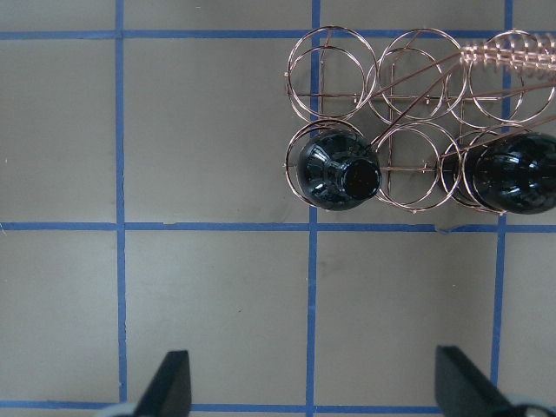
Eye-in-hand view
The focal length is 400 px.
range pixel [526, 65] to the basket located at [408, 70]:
33.3 cm
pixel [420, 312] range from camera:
51.6 cm
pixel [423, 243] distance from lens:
51.0 cm
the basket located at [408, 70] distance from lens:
49.5 cm
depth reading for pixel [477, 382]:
11.7 cm
